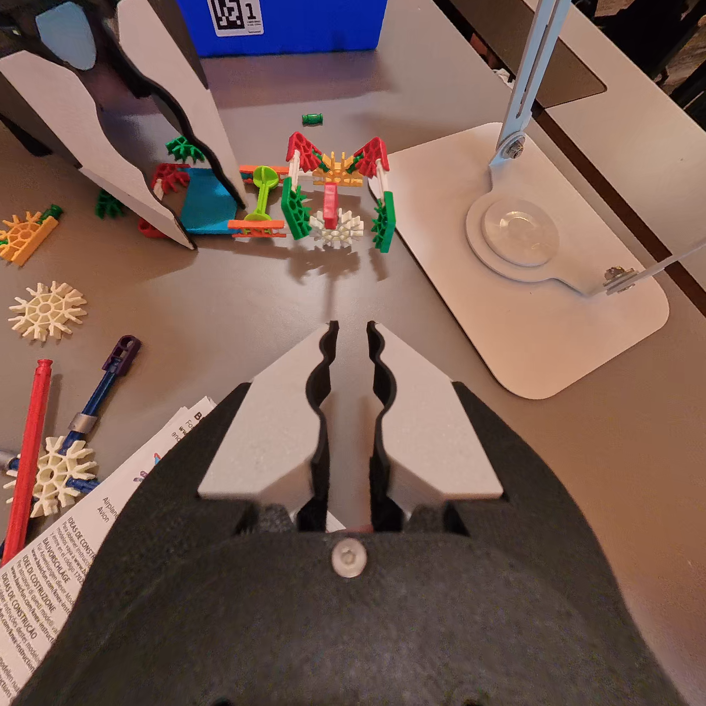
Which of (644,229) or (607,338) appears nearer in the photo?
(607,338)

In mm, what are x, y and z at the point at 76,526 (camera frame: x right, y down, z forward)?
(-122, 77, 131)

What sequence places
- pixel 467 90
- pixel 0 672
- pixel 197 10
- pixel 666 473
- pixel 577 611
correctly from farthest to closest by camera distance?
1. pixel 467 90
2. pixel 197 10
3. pixel 666 473
4. pixel 0 672
5. pixel 577 611

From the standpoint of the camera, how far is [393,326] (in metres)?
0.205

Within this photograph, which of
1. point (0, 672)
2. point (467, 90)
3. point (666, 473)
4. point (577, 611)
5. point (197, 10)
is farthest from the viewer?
point (467, 90)

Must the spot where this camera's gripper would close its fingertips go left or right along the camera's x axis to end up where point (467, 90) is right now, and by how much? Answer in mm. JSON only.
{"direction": "right", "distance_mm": 112}

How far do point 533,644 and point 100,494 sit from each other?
0.170 m

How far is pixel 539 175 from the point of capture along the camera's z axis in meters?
0.259

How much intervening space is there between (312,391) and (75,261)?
0.692 ft

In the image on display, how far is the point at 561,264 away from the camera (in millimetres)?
228

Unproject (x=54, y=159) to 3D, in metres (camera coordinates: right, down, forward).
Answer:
(-0.219, -0.142, 0.217)

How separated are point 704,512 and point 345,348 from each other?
248 mm

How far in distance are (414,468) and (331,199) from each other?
164 millimetres

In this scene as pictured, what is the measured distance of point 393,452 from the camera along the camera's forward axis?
0.072 metres

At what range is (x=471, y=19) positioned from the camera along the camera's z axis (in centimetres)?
33.0

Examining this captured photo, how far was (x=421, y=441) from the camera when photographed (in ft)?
0.244

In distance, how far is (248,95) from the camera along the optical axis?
0.259 meters

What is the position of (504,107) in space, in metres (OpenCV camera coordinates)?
(0.148, -0.240, 0.289)

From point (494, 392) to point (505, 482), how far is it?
0.477ft

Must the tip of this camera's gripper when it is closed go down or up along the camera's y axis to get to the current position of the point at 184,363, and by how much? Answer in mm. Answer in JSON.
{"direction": "down", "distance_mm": 21}

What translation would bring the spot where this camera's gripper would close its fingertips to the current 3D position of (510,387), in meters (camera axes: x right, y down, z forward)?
(0.104, 0.038, 0.044)

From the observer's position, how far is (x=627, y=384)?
0.687 ft

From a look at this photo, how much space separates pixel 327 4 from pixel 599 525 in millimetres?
441

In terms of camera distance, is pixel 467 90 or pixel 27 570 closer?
pixel 27 570

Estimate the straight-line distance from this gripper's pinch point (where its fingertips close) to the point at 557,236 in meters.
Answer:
0.192

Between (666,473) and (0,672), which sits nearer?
(0,672)

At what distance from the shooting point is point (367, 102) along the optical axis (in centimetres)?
27.2
